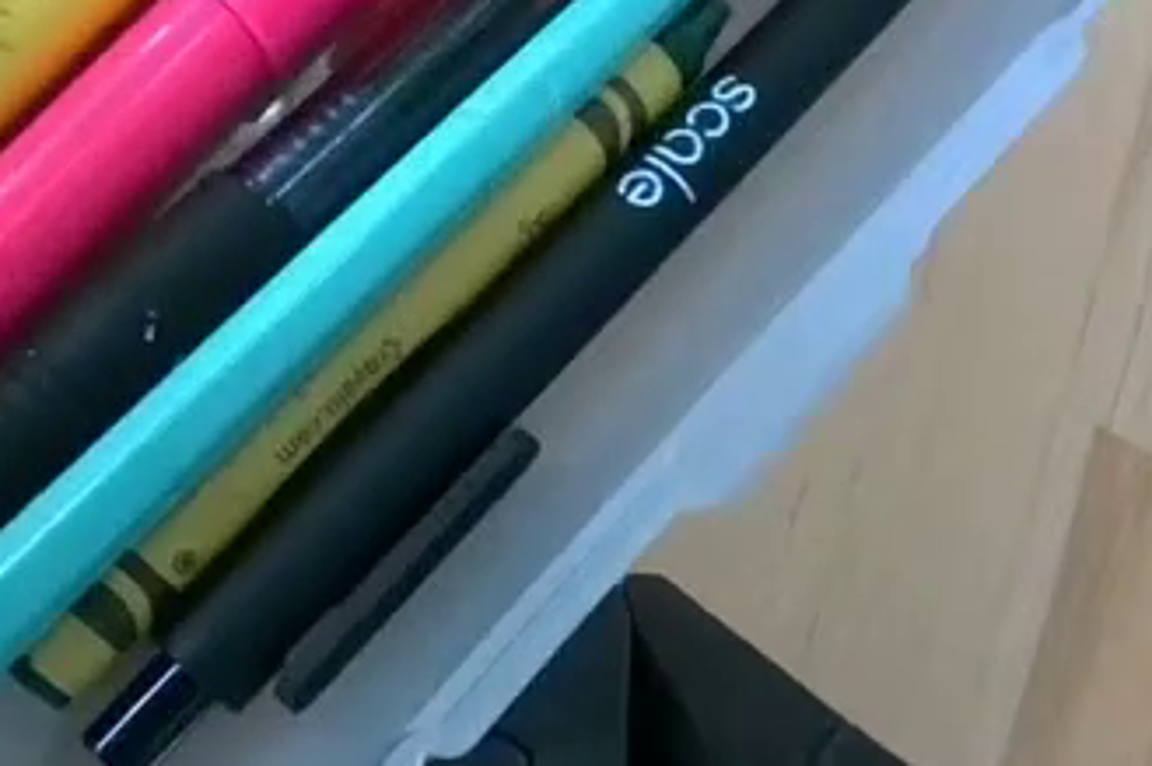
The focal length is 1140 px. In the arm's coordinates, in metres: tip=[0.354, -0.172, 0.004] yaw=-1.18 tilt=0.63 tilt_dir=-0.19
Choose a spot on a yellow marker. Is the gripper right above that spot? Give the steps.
Yellow marker: at (33, 12)
Where the gripper would land: (594, 636)
Error right in the image ≈ -0.055 m
Error up in the image ≈ 0.048 m
Image right, in the arm's axes = (cos(yaw), sin(yaw)) = (cos(-1.18), sin(-1.18)) = (0.381, -0.925)
Image up, in the arm's axes = (-sin(yaw), cos(yaw)) = (0.925, 0.381)
Move = error right · image right + error up · image up = -0.055 · (0.381, -0.925) + 0.048 · (0.925, 0.381) = (0.023, 0.069) m
Target = tip + move = (0.354, -0.172) + (0.023, 0.069) = (0.377, -0.103) m
Length of the move = √(0.023² + 0.069²) = 0.073 m
Lined up (within 0.02 m)? 0.073 ≥ 0.02, so no
